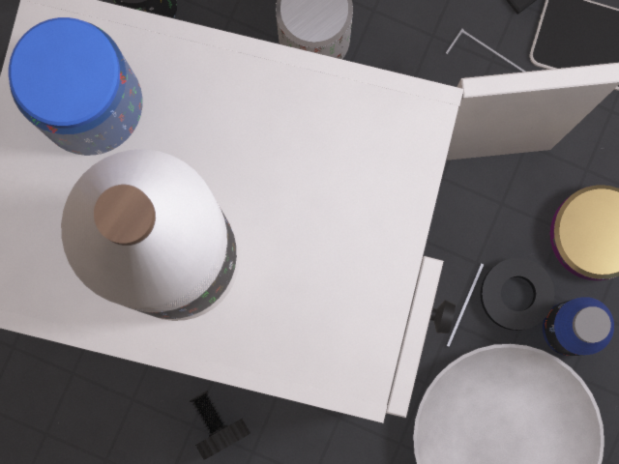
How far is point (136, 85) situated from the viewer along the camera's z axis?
108.9 cm

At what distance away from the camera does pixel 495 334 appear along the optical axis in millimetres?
1458

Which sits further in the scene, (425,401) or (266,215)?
(425,401)

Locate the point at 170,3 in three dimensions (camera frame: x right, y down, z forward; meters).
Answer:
(-0.124, -0.205, 1.431)

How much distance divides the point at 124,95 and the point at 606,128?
0.60m

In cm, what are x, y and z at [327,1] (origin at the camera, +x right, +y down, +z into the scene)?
(1.5, -19.7, 136.1)

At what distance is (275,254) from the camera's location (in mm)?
1117

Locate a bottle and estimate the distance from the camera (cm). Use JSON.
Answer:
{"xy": [578, 327], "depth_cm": 133.5}

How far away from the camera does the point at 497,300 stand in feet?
4.73

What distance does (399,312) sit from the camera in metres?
1.11

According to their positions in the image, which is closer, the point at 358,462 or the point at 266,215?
the point at 266,215

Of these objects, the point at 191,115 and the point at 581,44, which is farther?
the point at 581,44

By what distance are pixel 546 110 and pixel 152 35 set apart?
0.31 meters

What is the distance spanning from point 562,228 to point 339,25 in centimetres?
27.4

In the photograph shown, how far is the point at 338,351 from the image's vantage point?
1.11 m

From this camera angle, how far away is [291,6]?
1.36 m

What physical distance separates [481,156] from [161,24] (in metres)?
0.43

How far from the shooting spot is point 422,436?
4.663 ft
